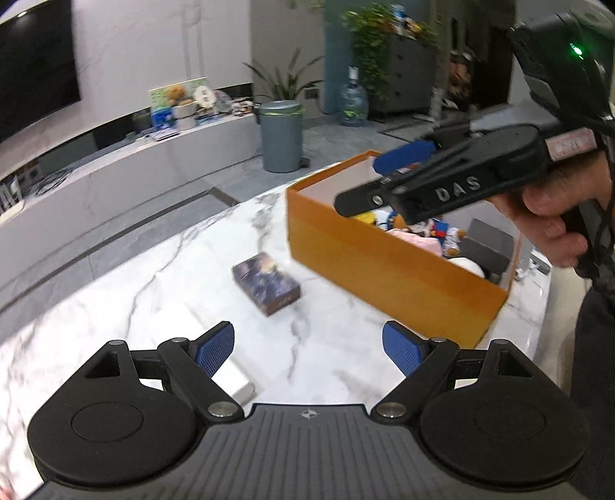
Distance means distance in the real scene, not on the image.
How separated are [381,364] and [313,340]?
0.244 ft

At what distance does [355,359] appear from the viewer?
0.885ft

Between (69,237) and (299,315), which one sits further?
(69,237)

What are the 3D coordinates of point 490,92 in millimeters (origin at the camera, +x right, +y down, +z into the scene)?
(2879, -2622, 3275)

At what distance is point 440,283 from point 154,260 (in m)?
0.380

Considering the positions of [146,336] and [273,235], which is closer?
[146,336]

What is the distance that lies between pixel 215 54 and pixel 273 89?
0.470 m

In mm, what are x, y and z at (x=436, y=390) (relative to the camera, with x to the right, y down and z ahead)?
(36, 38, 69)

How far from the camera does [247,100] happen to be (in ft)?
5.196

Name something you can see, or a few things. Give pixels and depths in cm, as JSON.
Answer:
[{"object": "small dark purple box", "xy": [266, 284], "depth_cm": 32.0}, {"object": "orange box", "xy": [388, 265], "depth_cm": 27.3}, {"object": "marble table", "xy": [153, 277], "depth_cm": 36.0}]

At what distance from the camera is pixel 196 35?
1227mm

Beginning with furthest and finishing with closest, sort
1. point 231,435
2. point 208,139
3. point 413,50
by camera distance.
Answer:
point 413,50, point 208,139, point 231,435

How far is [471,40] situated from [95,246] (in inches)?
206.07

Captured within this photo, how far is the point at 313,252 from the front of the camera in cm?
34.5

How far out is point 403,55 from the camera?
2001 mm

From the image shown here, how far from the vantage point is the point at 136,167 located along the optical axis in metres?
1.194

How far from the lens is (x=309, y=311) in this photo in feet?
1.043

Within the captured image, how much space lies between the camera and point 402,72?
2.118 metres
